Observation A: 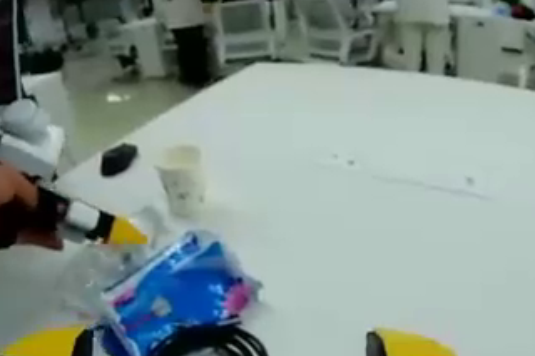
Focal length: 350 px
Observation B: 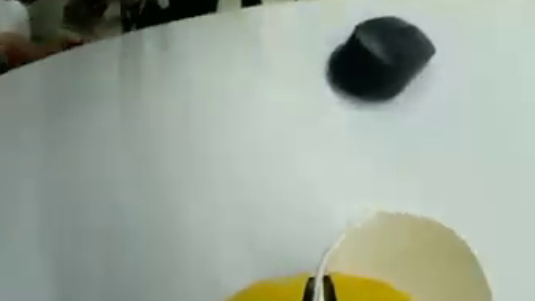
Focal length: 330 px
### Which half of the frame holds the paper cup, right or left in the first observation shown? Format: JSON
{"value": "left"}

